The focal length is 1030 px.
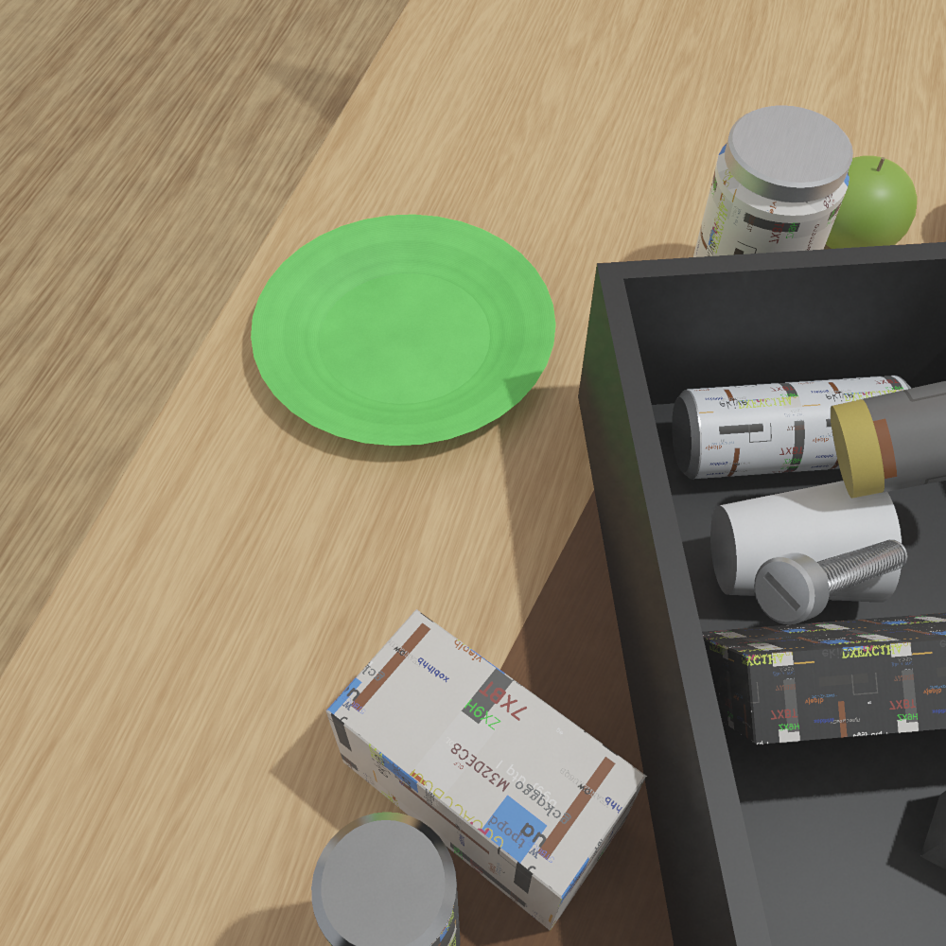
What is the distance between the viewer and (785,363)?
2.063 ft

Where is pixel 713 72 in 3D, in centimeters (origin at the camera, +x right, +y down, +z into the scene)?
(19.8, -33.0, 84.4)

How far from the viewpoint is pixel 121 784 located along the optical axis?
526 millimetres

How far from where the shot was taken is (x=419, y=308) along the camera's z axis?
2.288 feet

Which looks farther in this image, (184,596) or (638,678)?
(184,596)

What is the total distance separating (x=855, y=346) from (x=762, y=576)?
0.225 m

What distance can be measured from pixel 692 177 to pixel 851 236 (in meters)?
0.137

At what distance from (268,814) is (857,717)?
0.287 m

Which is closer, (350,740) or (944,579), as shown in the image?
(350,740)

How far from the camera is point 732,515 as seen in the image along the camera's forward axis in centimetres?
54.2

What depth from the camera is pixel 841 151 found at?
59.6cm

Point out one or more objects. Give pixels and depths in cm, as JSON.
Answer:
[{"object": "box", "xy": [484, 765], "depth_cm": 45.3}, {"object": "bolt", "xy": [811, 582], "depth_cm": 44.5}]

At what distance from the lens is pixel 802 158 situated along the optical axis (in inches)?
23.36

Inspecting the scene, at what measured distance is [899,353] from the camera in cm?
63.0

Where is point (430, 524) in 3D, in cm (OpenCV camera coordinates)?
(-2.5, 3.1, 61.0)

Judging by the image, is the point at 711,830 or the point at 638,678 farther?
the point at 638,678

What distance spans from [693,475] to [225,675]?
288mm

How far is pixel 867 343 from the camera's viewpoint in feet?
2.031
